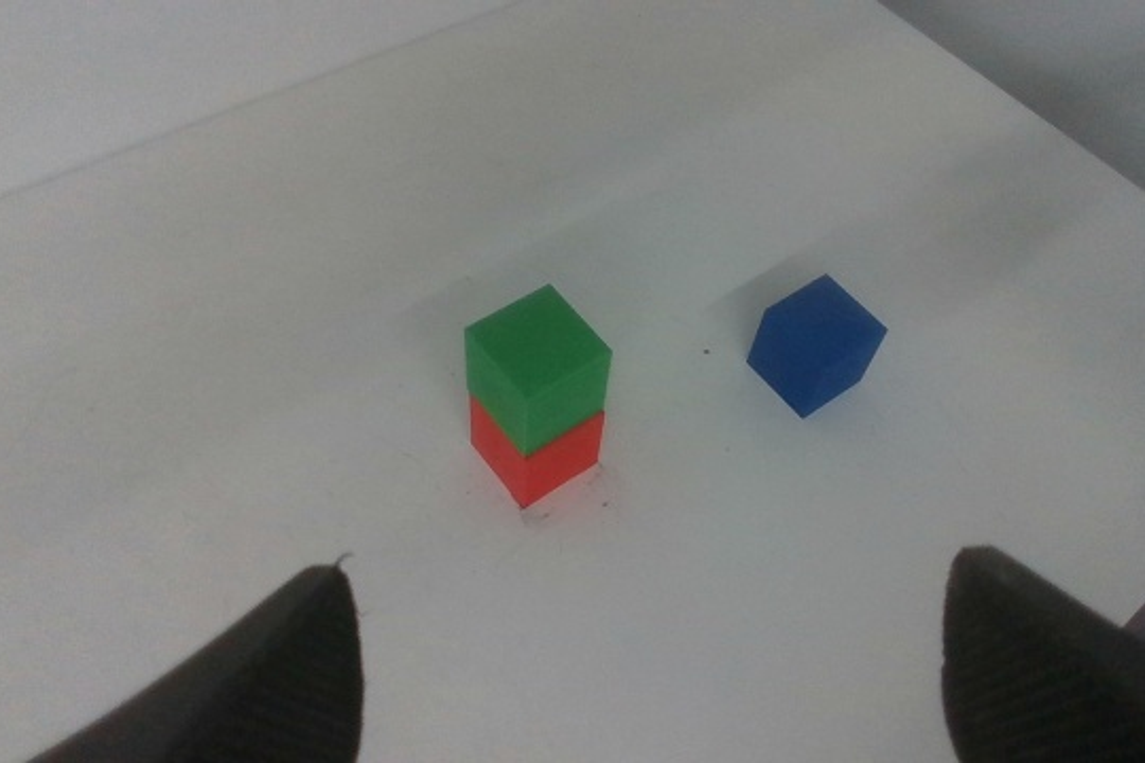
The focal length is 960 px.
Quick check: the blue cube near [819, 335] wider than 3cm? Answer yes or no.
Yes.
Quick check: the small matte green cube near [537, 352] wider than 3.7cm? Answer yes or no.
Yes.
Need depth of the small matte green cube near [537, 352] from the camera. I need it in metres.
The depth of the small matte green cube near [537, 352] is 0.447m.
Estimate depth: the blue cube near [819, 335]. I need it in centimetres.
In camera coordinates, the blue cube near [819, 335] has a depth of 53.4cm.
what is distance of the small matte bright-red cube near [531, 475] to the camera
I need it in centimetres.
The distance from the camera to the small matte bright-red cube near [531, 475] is 48.8cm.
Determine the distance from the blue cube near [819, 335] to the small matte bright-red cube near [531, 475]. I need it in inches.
The distance from the blue cube near [819, 335] to the small matte bright-red cube near [531, 475] is 7.0in.
